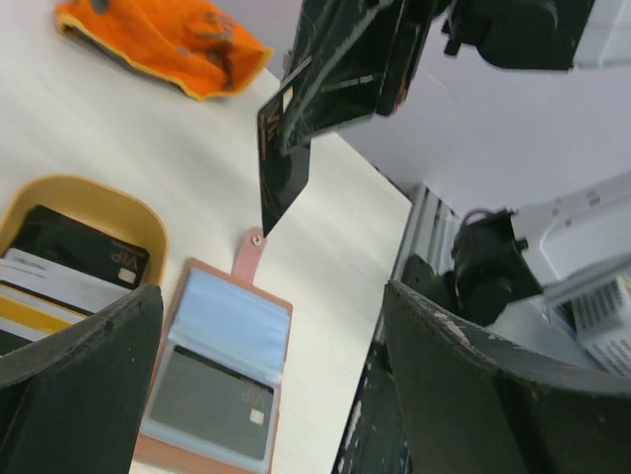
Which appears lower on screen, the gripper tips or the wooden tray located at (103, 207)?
the gripper tips

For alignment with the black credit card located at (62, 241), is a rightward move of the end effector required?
no

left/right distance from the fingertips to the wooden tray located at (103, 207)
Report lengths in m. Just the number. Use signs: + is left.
0.124

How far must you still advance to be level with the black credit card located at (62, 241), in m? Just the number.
0.102

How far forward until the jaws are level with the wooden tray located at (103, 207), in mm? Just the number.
134

